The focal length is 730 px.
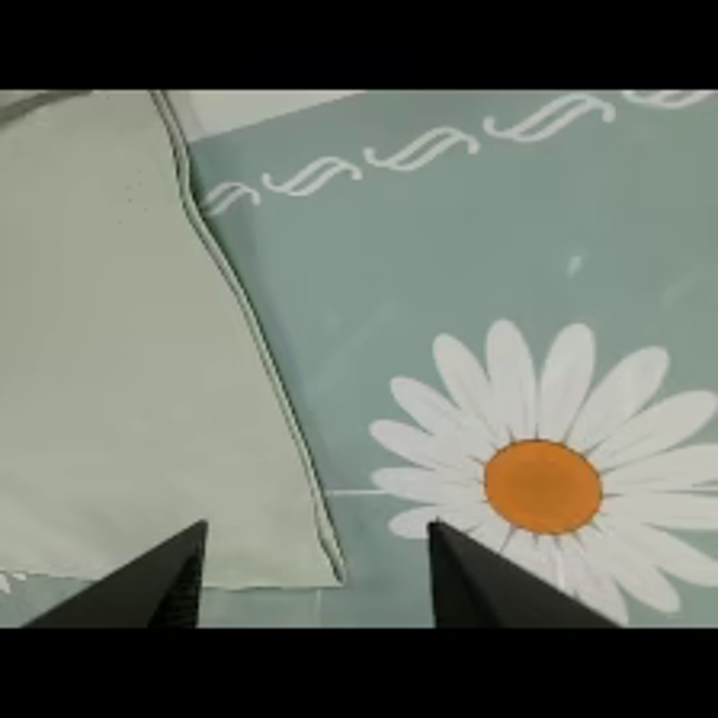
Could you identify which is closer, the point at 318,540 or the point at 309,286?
the point at 309,286

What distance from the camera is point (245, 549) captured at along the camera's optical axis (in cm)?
32.4

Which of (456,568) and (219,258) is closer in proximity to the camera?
(456,568)

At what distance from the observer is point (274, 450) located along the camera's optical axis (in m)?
0.290

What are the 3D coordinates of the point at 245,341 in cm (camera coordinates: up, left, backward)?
(2.1, 2.4, -26.9)

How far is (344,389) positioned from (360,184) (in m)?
0.073

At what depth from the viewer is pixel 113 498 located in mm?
341

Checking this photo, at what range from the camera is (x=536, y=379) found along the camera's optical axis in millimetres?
234

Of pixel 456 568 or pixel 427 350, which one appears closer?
pixel 456 568

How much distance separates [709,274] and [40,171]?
221 millimetres

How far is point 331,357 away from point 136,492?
0.417 feet

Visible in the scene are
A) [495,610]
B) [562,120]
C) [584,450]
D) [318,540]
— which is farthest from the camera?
[318,540]

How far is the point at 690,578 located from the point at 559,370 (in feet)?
0.285

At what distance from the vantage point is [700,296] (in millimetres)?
205

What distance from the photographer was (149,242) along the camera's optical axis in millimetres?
263

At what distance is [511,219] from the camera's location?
0.701 feet

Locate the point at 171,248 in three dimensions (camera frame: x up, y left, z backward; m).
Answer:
(0.054, 0.050, -0.261)

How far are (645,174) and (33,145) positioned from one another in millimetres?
200

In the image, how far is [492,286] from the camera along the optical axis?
0.739 feet

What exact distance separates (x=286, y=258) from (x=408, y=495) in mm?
99

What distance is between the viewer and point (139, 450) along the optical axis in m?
0.318

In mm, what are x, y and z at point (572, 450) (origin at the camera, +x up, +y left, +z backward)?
(-17, -86, -241)

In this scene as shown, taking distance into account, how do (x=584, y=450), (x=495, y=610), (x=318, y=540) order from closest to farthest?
(x=495, y=610), (x=584, y=450), (x=318, y=540)
